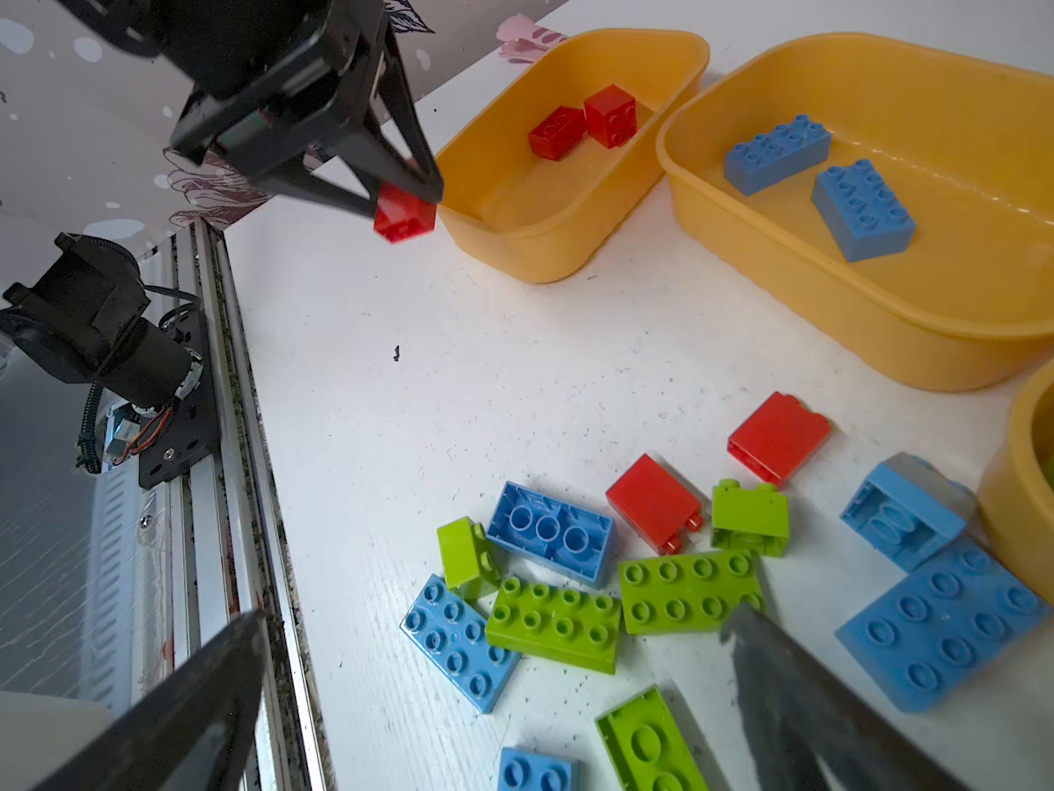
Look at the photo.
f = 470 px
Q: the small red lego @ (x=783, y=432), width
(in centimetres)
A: The small red lego @ (x=783, y=432): about 4.2 cm.
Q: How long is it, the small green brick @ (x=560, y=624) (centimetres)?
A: That's around 6.2 cm.
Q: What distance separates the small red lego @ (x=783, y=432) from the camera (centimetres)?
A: 24.5 cm.
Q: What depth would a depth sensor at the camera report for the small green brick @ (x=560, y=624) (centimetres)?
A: It's 22.5 cm away.
